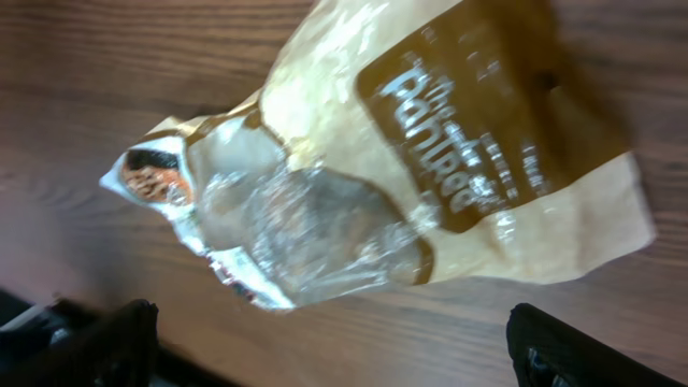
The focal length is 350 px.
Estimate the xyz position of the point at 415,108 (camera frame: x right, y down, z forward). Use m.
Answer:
(0.025, -0.028, 0.115)

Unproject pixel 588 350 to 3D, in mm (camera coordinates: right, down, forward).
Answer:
(48, 31, 67)

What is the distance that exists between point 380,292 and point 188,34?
0.577ft

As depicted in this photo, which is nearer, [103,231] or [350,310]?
[350,310]

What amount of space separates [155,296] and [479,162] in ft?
1.099

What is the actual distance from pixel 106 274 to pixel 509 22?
416mm

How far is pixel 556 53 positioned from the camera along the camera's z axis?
0.111 m

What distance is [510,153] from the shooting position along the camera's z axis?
0.114 meters

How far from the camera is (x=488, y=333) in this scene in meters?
0.186

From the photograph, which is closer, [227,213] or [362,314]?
[227,213]

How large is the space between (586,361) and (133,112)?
0.837 feet

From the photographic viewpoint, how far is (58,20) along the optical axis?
0.703 ft

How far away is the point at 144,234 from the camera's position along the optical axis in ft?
0.954

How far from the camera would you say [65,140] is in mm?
274

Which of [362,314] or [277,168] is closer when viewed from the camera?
[277,168]

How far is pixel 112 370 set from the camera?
77 mm

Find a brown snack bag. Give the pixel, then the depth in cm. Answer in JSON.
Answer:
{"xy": [430, 183], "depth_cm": 12.5}

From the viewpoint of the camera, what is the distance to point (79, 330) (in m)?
0.430
